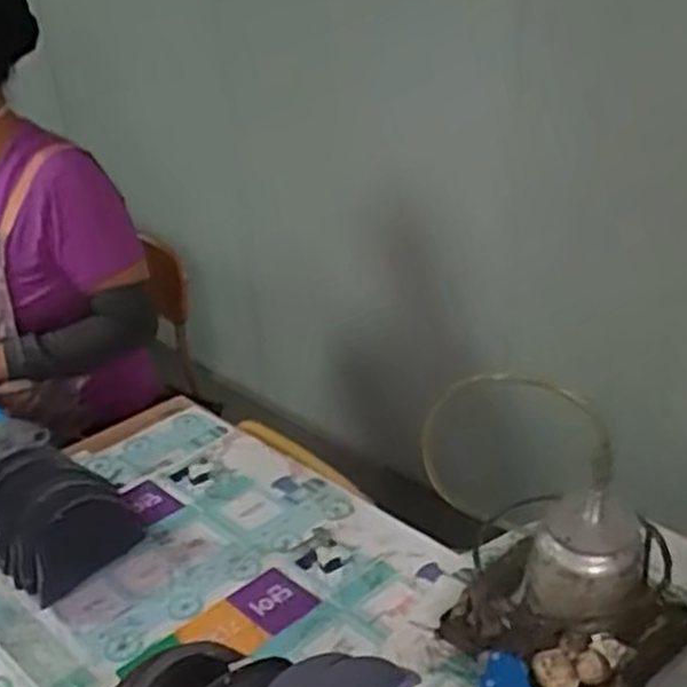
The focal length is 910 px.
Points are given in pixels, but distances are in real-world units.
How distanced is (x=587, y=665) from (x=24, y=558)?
623mm

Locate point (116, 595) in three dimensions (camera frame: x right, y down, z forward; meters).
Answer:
(-0.264, 0.294, 1.042)

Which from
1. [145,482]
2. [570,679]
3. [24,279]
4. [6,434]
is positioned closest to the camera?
[570,679]

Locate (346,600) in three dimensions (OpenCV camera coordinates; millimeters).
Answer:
(3, 291, 1006)

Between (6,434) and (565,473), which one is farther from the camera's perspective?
(6,434)

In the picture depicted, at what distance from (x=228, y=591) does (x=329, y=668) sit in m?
0.480

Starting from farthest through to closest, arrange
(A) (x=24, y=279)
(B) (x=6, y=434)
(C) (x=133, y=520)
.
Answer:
(A) (x=24, y=279), (B) (x=6, y=434), (C) (x=133, y=520)

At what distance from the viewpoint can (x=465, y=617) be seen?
3.019 feet

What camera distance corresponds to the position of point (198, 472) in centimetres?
124.6

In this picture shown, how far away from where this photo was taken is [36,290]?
1.603m

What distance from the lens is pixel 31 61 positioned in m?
1.596

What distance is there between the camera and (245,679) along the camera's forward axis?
62.0cm

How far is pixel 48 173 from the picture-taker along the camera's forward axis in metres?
1.638

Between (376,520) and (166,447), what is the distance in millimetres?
362

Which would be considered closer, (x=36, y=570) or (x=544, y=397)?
(x=544, y=397)

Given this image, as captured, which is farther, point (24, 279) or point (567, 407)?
point (24, 279)

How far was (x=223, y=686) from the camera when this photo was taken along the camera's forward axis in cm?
62.3

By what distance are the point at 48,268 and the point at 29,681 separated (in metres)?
0.815

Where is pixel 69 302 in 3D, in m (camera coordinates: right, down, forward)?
(-0.467, -0.066, 1.583)

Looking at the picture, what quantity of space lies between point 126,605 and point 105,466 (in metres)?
0.297

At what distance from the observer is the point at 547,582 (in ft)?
2.846

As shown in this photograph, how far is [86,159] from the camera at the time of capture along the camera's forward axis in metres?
1.632

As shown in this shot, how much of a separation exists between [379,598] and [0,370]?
91.0 cm
